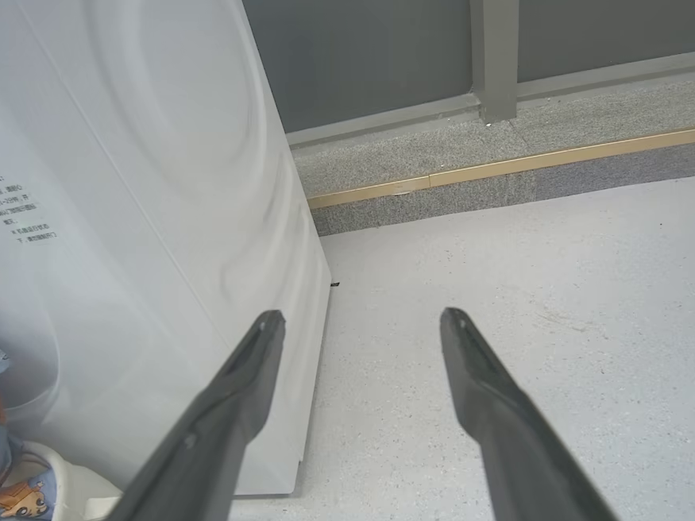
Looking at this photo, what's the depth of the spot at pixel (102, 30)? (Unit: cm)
Around 28.0 centimeters.

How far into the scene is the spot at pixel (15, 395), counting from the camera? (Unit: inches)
It's 16.1 inches away.

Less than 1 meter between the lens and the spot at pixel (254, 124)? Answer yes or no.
yes

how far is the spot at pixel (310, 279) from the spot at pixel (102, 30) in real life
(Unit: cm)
Approximately 46.3 centimeters.

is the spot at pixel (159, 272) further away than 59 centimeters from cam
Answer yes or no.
no

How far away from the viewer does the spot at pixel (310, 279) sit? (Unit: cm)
68.3 centimeters or so.

